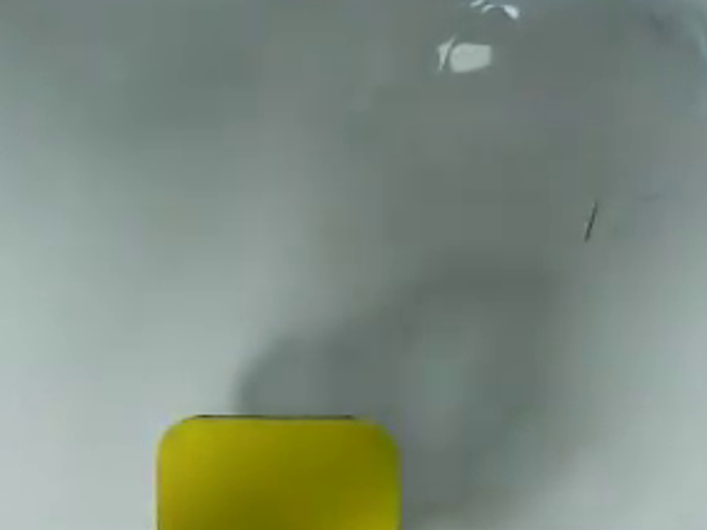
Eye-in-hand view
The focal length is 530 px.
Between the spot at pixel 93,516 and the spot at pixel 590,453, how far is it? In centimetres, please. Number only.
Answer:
16.4
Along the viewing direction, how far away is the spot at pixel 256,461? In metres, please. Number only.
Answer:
0.090
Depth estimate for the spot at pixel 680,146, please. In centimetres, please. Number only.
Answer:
19.2
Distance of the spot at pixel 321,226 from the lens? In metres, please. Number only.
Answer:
0.166
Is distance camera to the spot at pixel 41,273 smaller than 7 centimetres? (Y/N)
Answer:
N
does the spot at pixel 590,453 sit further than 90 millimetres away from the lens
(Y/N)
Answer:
Y
